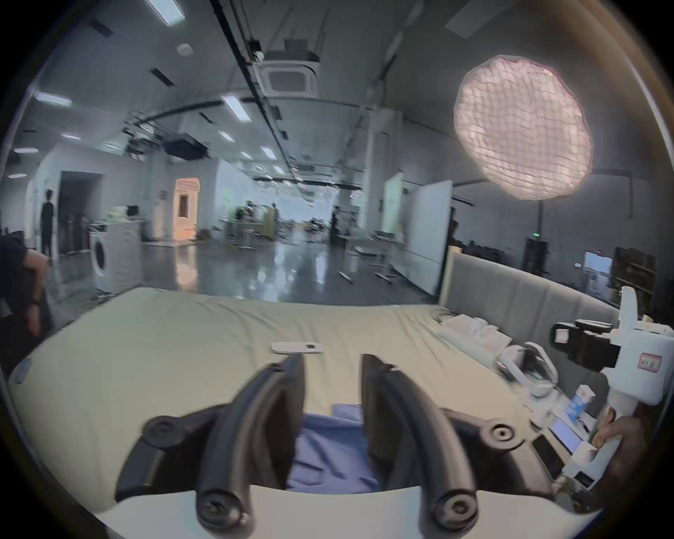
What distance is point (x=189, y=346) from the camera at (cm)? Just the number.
51.6

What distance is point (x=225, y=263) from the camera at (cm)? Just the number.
369.6

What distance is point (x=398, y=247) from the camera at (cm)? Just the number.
436.6

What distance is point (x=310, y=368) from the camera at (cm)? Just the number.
54.9

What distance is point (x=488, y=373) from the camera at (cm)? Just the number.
51.8

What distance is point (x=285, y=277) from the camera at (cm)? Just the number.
329.5

